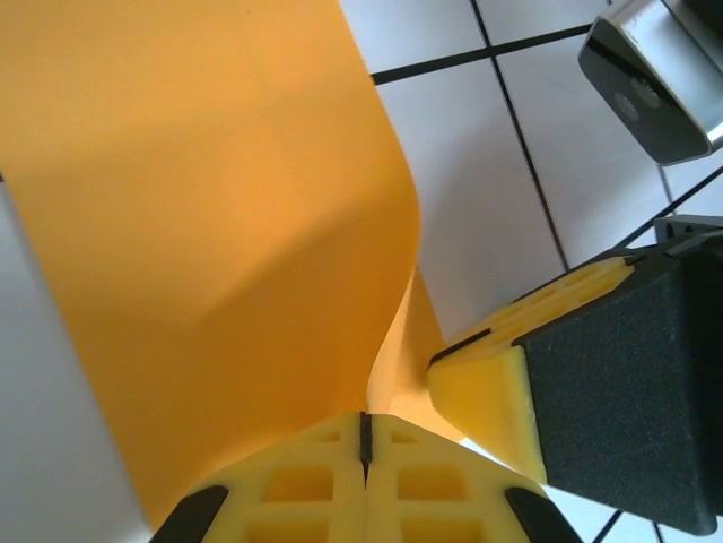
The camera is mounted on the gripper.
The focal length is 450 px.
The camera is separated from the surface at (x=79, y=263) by ten centimetres.
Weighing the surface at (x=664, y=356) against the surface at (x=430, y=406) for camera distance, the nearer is the surface at (x=664, y=356).
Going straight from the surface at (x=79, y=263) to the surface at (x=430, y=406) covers eleven centimetres.
